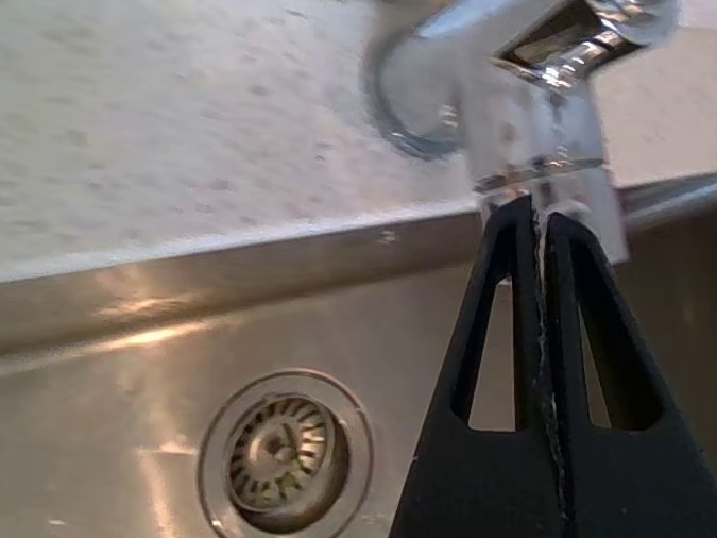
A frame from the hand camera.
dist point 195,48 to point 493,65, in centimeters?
10.3
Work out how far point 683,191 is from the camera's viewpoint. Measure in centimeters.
43.2
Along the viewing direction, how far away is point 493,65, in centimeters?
24.0
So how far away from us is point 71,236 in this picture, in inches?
8.7
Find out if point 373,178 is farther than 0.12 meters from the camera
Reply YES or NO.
YES
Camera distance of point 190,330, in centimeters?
44.3
